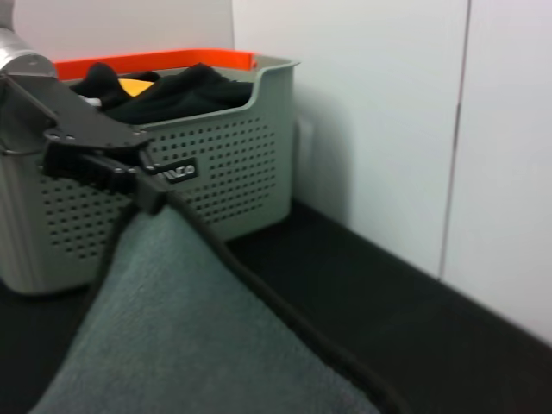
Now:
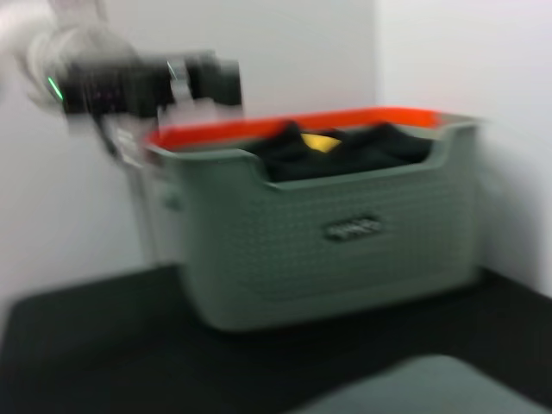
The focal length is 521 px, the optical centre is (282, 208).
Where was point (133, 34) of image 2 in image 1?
out of view
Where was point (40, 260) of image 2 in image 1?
out of view
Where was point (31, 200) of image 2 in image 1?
out of view
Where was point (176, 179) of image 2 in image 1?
out of view
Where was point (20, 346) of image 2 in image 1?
out of view
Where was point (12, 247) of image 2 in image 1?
out of view
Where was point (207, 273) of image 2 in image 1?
[33, 241]
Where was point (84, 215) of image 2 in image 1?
out of view
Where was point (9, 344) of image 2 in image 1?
out of view
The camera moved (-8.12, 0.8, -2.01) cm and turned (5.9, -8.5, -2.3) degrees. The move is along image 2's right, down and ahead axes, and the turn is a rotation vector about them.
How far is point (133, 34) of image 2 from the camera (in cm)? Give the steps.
In image 1: out of view, so can't triangulate
Depth by eye ~ 66.6 cm
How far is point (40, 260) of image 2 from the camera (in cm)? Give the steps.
In image 1: out of view, so can't triangulate
Depth by eye ~ 70.2 cm
